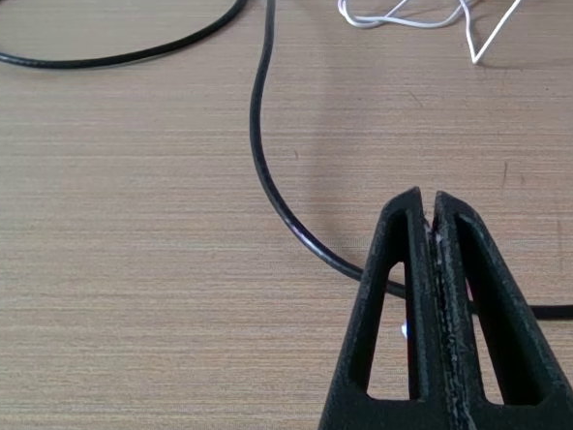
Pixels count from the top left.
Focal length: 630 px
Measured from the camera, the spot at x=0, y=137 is 395 millimeters away.
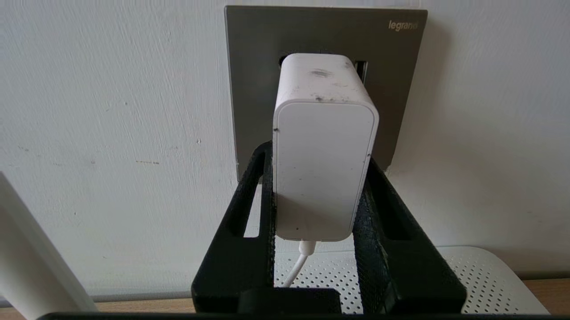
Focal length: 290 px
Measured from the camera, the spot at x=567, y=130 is 177 millimeters away.
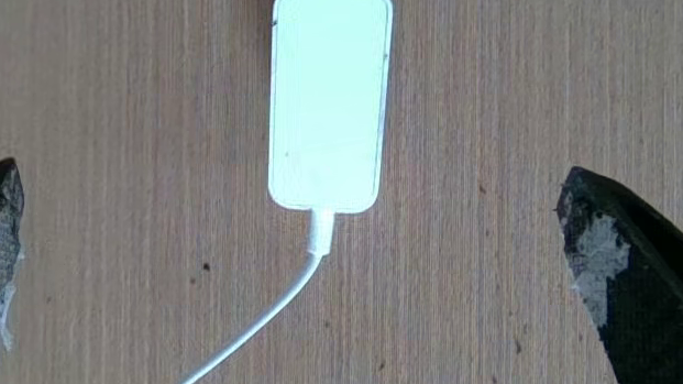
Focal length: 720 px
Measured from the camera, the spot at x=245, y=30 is 229 millimeters away.
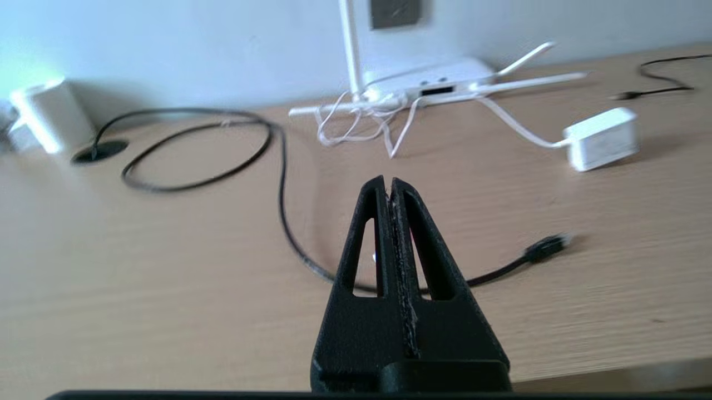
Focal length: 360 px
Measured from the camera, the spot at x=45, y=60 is 623 millimeters away.
